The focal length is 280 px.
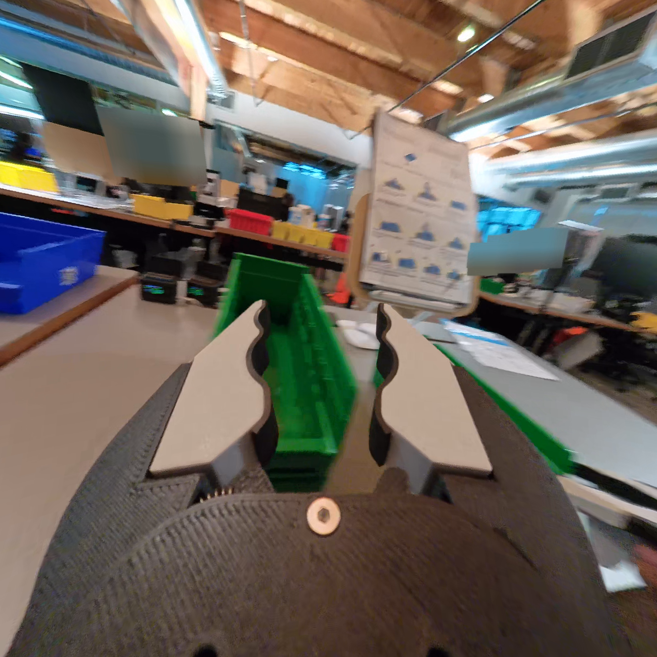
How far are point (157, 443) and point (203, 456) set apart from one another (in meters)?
0.013

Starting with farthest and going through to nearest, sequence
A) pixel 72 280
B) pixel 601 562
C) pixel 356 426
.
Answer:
pixel 72 280 → pixel 356 426 → pixel 601 562

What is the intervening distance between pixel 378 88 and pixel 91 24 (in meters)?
4.940

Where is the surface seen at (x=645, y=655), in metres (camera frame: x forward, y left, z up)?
(0.236, -0.272, -0.280)

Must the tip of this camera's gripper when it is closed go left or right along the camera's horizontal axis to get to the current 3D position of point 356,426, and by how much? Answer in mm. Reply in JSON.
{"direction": "right", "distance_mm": 40}

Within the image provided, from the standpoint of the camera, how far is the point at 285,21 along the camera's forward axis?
4.162m

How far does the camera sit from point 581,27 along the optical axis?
9.281ft

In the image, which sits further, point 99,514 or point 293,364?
point 293,364

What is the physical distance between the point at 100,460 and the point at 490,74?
582.9 centimetres

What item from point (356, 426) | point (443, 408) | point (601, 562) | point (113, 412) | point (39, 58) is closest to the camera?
point (443, 408)

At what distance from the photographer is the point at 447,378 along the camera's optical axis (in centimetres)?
8.6

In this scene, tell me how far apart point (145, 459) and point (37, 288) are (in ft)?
1.962

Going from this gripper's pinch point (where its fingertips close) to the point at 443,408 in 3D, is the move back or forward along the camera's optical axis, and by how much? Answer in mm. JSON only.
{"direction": "back", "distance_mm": 77}

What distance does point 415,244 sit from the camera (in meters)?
0.623

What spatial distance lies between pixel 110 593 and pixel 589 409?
0.895 m

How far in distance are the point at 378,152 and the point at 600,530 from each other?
2.306 ft

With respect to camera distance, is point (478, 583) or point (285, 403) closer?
point (478, 583)

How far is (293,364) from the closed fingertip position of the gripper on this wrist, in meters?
0.232

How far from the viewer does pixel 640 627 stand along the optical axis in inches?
9.98

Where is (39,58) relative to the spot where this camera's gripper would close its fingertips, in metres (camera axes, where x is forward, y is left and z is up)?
(4.564, 4.945, 4.608)

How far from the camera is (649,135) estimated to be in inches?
151.92

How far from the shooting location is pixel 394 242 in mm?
609

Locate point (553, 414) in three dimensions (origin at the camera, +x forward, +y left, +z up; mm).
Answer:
(575, -470, -180)

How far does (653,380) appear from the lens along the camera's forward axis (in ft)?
11.906

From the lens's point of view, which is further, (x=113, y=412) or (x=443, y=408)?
(x=113, y=412)

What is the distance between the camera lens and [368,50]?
4311 mm

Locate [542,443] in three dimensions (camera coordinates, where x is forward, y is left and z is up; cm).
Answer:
(31.2, -24.3, -13.1)
